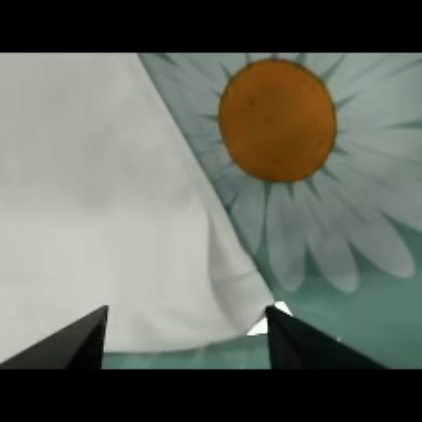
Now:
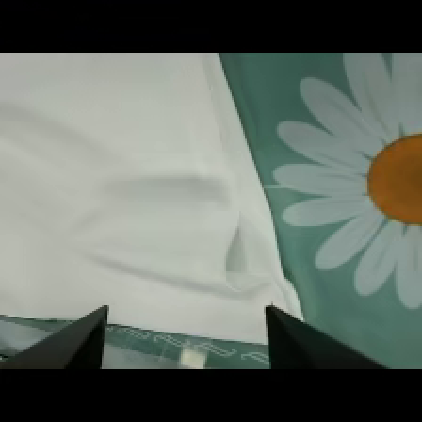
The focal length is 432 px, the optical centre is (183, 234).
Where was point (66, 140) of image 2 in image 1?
out of view
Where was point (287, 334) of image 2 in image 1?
on the gripper
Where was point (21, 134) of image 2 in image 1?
out of view
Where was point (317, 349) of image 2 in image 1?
on the gripper
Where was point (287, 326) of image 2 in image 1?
on the gripper
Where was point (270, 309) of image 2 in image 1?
on the gripper
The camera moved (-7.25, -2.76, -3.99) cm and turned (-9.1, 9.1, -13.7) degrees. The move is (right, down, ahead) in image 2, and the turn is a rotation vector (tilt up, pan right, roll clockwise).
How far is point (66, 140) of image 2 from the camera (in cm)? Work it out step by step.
In image 1: out of view, so can't triangulate
Depth by eye ≈ 26.8 cm
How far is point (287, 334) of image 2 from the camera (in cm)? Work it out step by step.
In image 1: it moves with the camera, so can't triangulate
Depth by eye ≈ 16.8 cm
